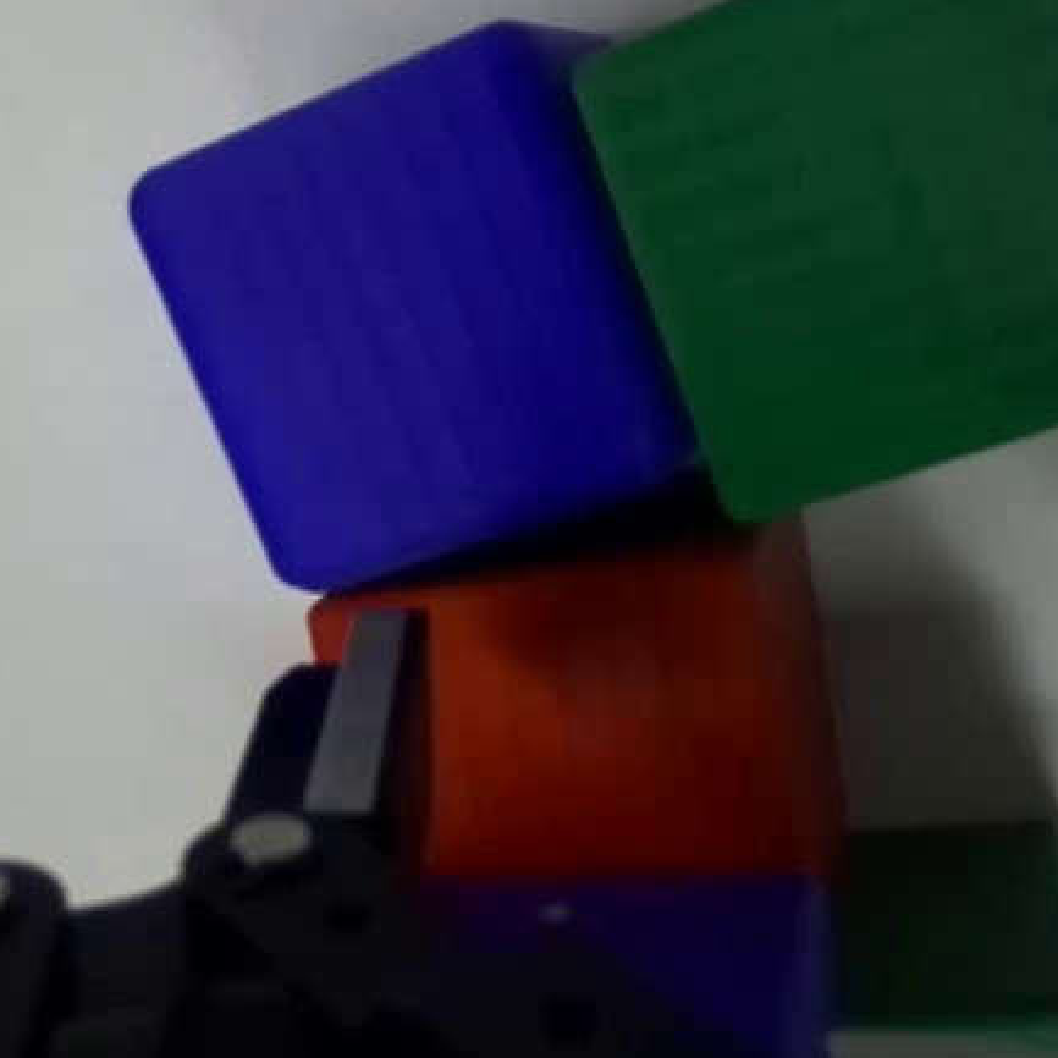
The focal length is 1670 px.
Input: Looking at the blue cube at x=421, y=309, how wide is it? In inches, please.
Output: I'd put it at 1.9 inches.
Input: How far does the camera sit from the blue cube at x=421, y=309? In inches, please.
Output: 6.8 inches from the camera.
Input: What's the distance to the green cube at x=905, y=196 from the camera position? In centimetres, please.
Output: I'd say 16.0 centimetres.
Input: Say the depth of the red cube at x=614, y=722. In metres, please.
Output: Roughly 0.178 metres from the viewpoint.
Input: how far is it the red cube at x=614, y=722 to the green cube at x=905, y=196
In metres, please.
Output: The distance is about 0.062 metres.
